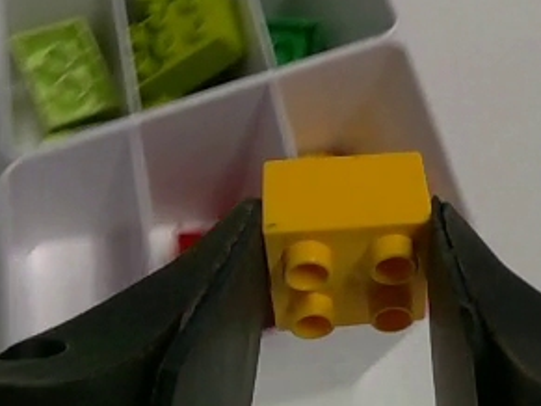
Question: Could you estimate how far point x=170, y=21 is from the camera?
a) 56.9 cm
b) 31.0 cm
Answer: b

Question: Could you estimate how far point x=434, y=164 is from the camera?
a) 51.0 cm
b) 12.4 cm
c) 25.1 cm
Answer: c

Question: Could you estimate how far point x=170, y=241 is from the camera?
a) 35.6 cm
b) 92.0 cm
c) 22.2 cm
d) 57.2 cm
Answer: a

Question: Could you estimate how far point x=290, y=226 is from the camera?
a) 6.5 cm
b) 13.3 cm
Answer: b

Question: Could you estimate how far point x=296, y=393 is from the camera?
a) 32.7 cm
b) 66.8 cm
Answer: a

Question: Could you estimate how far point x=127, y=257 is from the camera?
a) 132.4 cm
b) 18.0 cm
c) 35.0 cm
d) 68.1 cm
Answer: c

